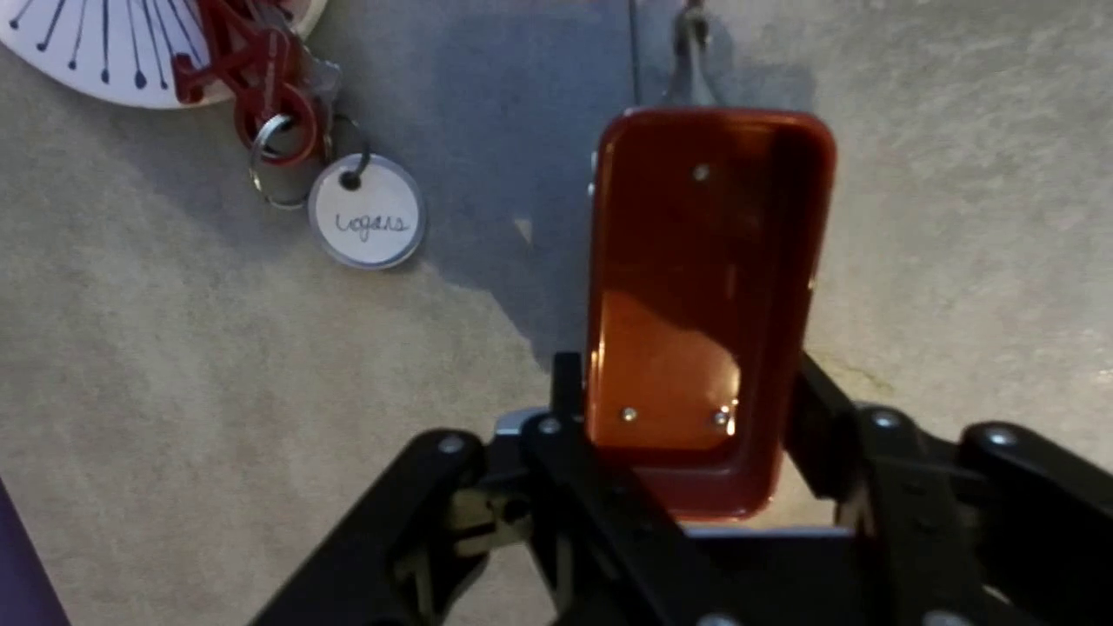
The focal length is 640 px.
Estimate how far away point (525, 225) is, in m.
0.18
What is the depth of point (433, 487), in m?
0.10
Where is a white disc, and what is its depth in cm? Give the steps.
Pixel: (102, 44)
Edge pixels: (17, 54), (207, 54)
Span in the image = 207 - 17 = 190 px
Physical span ~ 5.0 cm
Distance from the camera = focal length * physical span / span in the image = 640 * 5.0 / 190 = 16.8 cm
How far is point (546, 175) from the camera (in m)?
0.18
